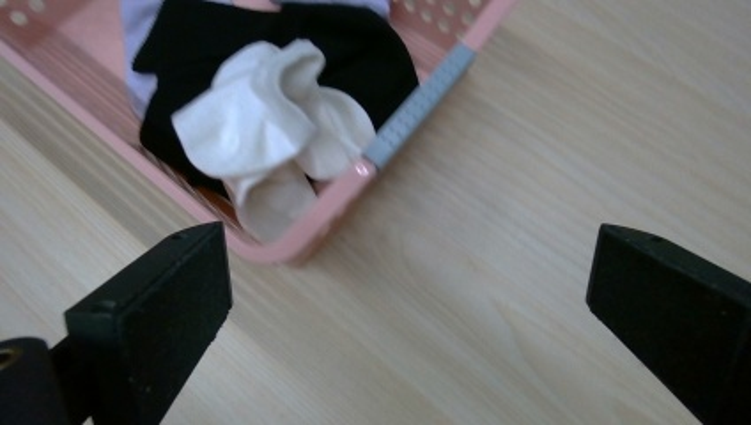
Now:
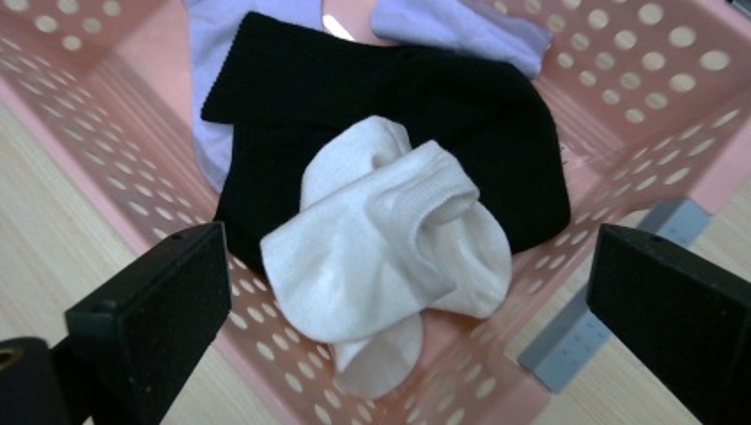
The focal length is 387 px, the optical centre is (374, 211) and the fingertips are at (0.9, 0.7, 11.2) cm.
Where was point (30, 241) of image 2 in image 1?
out of view
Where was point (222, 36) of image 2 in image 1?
[148, 11]
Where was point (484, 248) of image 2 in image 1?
[356, 134]
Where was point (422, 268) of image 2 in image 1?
[290, 112]
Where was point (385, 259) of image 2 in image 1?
[266, 118]
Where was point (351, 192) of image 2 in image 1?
[241, 78]
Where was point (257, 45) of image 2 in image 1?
[177, 15]
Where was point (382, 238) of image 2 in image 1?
[264, 104]
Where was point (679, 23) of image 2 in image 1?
out of view
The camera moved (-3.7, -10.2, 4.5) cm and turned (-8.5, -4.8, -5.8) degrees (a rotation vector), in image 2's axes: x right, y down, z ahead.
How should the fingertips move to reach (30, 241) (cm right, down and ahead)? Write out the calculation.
In image 1: out of view, so can't triangulate
Depth by eye ≈ 22.3 cm
Right of the camera ≈ -20.1 cm
Down from the camera ≈ 1.7 cm
Offset = (right, down, depth) - fingertips = (-20.1, 1.7, 22.3) - (0.9, 0.7, 11.2) = (-21.0, 1.0, 11.1) cm
Between the fingers? no
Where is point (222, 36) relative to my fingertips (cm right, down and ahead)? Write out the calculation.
In image 1: (148, 11)
Lens distortion: small
Corrected for the turn = (148, 11) rotated by (8.5, 4.8, 5.8) degrees = (195, -79)
Shift in y = -79 - 36 = -115 px
Pixels from centre = -79 - 211 = -290 px
Depth = (focal length * move down - pixels from centre * move ahead) / shift = (387 * (-10.2) - (-290) * 4.5) / (-115) = (-3947.4 - (-1305)) / (-115) = -2642.4 / (-115) = 23.0 cm
Right of the camera ≈ -9.2 cm
Down from the camera ≈ -10.6 cm
Offset = (right, down, depth) - fingertips = (-9.2, -10.6, 23.0) - (0.9, 0.7, 11.2) = (-10.1, -11.3, 11.8) cm
Between the fingers? no
